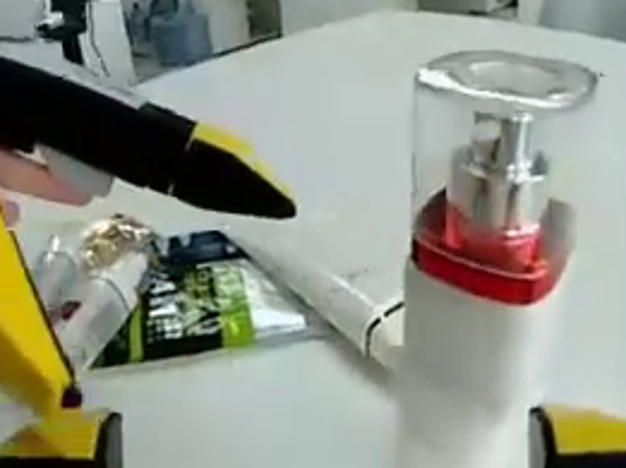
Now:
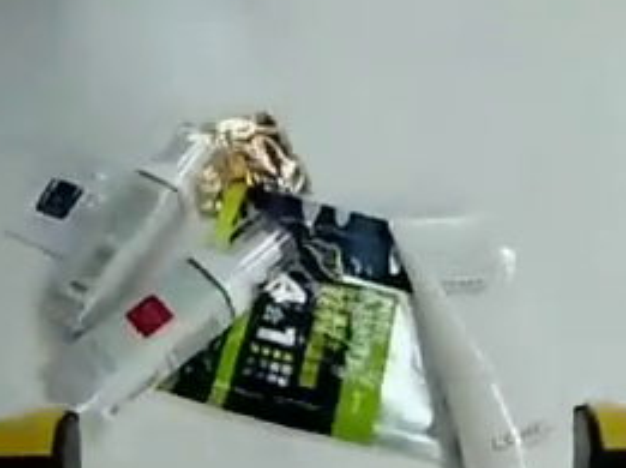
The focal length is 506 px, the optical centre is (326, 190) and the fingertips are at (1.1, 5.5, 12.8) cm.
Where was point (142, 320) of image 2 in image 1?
[65, 313]
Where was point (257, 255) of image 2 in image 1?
[131, 266]
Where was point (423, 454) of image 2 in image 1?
[302, 337]
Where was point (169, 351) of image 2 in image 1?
[86, 329]
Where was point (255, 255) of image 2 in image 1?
[129, 266]
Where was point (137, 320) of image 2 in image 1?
[63, 314]
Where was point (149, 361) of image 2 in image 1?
[74, 338]
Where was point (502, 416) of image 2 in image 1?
[366, 303]
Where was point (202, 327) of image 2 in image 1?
[105, 309]
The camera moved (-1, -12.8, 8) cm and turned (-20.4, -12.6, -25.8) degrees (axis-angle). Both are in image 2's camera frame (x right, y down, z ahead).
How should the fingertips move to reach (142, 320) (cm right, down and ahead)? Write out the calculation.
Match in image 1: (65, 313)
Lens distortion: large, but it has little effect on this depth
With the camera's turn undone = (65, 313) rotated by (20.4, 12.6, 25.8) degrees = (202, 40)
Parallax in y = 40 - 320 = -280 px
Pixels from centre = 40 - 190 = -150 px
Depth = (focal length × move down - pixels from centre × move ahead) / parallax = (506 × (-12.8) - (-150) × 8) / (-280) = (-6476.8 - (-1200)) / (-280) = -5276.8 / (-280) = 18.8 cm
Right of the camera ≈ -7.4 cm
Down from the camera ≈ 5.2 cm
Offset = (right, down, depth) - fingertips = (-7.4, 5.2, 18.8) - (1.1, 5.5, 12.8) = (-8.5, -0.3, 6.0) cm
Between the fingers? no
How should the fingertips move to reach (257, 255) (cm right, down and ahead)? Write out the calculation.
Match in image 1: (131, 266)
Lens distortion: large, but it has little effect on this depth
With the camera's turn undone = (131, 266) rotated by (20.4, 12.6, 25.8) degrees = (270, 23)
Parallax in y = 23 - 255 = -232 px
Pixels from centre = 23 - 190 = -167 px
Depth = (focal length × move down - pixels from centre × move ahead) / parallax = (506 × (-12.8) - (-167) × 8) / (-232) = (-6476.8 - (-1336)) / (-232) = -5140.8 / (-232) = 22.2 cm
Right of the camera = (x - centre x) × depth / focal length = (257 - 326) × 22.2 / 506 = -3.0 cm
Down from the camera = (y - centre y) × depth / focal length = (255 - 190) × 22.2 / 506 = 2.9 cm
Offset = (right, down, depth) - fingertips = (-3.0, 2.9, 22.2) - (1.1, 5.5, 12.8) = (-4.1, -2.6, 9.4) cm
Between the fingers? no
